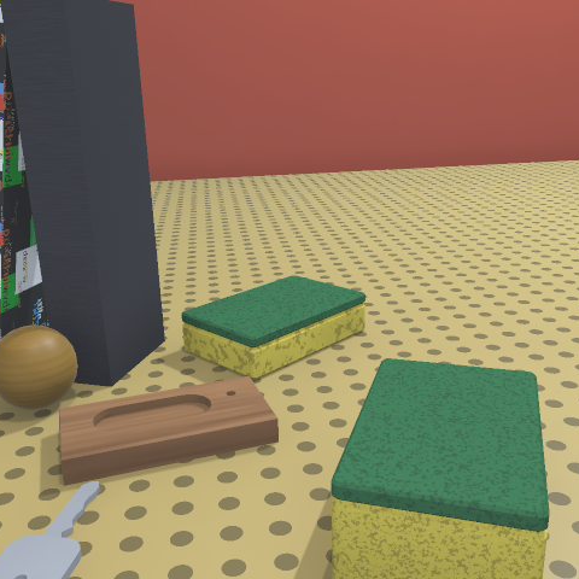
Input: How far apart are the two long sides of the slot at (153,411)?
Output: Roughly 2.2 centimeters.
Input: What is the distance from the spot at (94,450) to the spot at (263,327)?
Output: Roughly 11.5 centimeters.
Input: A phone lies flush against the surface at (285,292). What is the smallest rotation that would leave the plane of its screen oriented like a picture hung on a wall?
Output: Roughly 90 degrees.
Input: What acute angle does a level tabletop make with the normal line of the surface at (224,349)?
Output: Roughly 1 degree.
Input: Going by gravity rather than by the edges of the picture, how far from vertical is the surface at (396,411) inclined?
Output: Roughly 90 degrees.
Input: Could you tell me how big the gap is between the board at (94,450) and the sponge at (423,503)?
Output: Roughly 4.2 centimeters.
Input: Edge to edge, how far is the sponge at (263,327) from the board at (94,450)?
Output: Roughly 1.8 centimeters.
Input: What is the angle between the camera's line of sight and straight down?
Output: Roughly 72 degrees.
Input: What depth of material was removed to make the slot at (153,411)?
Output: Roughly 0.4 centimeters.
